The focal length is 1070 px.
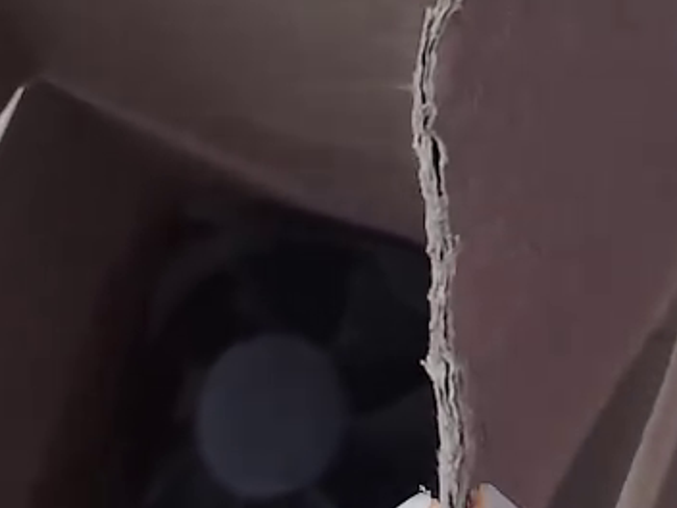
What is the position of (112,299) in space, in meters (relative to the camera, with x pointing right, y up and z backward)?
(-0.066, -0.012, -0.300)

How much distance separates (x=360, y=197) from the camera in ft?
0.92

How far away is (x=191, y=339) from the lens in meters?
0.30

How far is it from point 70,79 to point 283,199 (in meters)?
0.07

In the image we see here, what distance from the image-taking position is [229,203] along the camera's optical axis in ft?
1.01

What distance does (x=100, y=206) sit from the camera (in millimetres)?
289

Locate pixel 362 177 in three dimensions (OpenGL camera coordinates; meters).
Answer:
(0.006, 0.019, -0.268)

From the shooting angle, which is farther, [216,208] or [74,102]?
[216,208]

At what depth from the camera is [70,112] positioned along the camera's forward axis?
0.27 m

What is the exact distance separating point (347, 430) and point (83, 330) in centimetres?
8.0

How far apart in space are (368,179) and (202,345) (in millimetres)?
74

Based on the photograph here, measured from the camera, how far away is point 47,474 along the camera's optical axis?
287 millimetres

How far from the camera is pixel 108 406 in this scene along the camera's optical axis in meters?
0.30

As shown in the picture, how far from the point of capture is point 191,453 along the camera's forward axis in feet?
0.97

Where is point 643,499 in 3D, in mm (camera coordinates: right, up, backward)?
(51, -41, -170)

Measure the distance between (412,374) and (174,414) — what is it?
0.07m

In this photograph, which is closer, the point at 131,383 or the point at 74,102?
the point at 74,102

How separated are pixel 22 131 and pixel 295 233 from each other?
0.09 m

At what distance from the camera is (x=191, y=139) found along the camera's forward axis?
286mm

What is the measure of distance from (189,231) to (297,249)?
0.111 feet
